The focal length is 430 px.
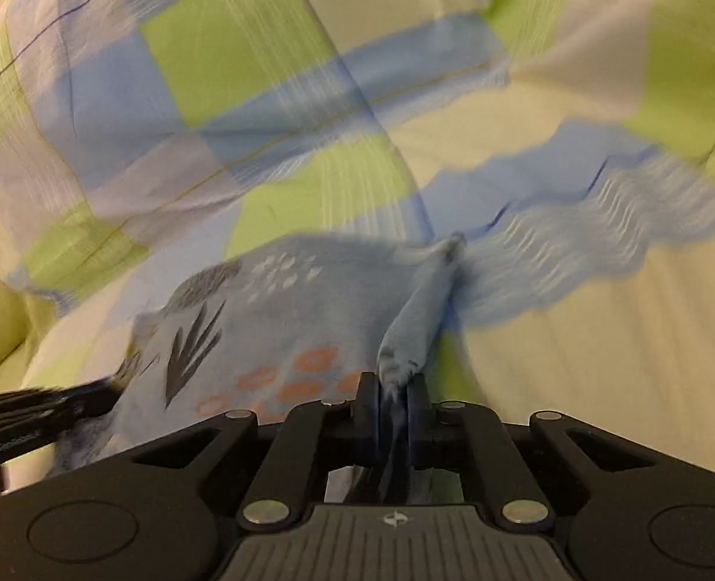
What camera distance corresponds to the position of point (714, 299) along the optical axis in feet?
0.414

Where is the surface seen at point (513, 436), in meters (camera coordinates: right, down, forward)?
(0.033, 0.031, 0.085)

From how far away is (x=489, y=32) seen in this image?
38.9cm

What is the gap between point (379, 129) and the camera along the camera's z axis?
415 mm

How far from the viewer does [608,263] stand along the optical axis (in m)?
0.166

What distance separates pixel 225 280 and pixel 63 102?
0.352 m

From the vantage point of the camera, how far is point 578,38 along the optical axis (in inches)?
9.85

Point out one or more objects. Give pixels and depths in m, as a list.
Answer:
- garment [296, 322]: 0.206 m

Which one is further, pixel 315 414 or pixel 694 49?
pixel 694 49

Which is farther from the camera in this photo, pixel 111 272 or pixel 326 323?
pixel 111 272

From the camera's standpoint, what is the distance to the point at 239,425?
3.42 inches

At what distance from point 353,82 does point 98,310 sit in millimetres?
393

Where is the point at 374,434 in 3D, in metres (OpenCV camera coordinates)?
(0.004, 0.033, 0.096)

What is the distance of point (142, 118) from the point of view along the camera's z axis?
407 millimetres

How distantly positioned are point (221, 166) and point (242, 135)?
0.137ft

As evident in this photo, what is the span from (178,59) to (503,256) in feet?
1.279

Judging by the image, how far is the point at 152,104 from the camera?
0.402 m

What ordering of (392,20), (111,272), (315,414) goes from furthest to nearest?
(111,272) → (392,20) → (315,414)
